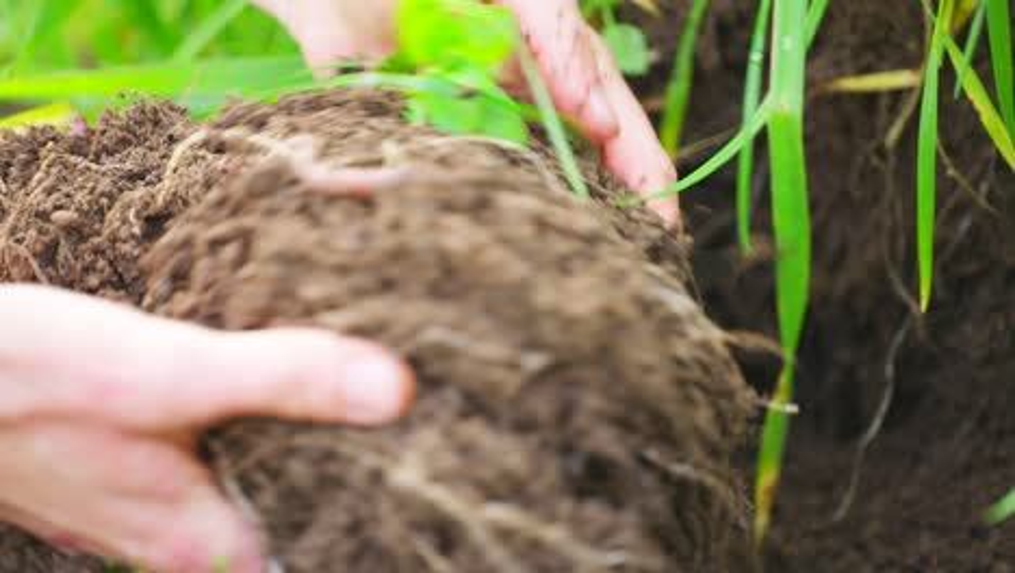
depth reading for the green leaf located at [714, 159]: 0.578 metres
